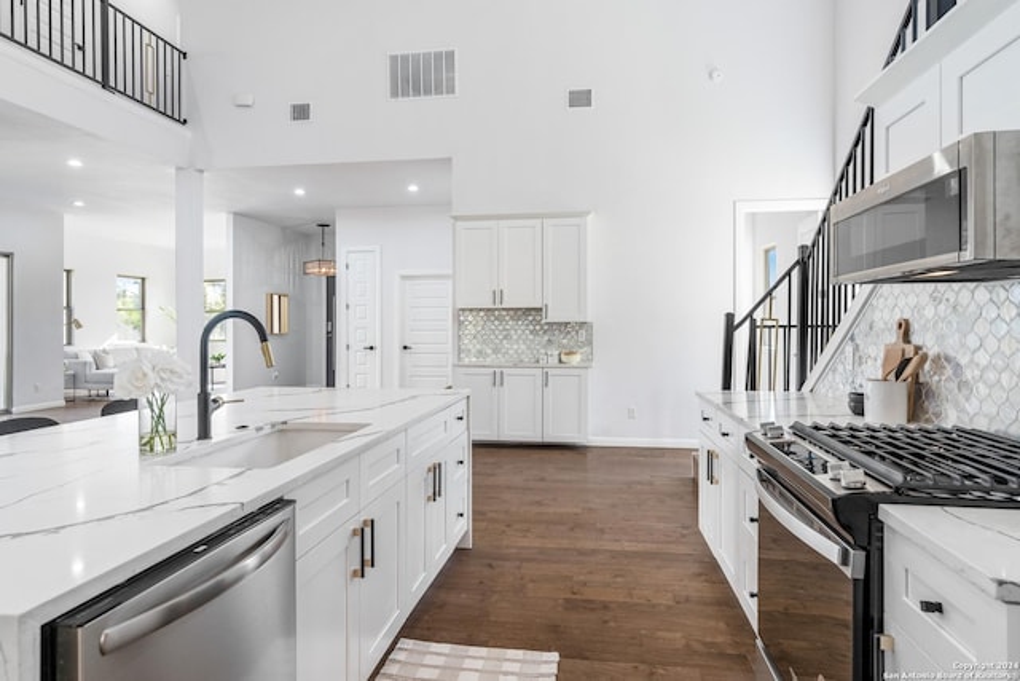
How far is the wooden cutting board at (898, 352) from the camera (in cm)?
240.8
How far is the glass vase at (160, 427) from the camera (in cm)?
159.6
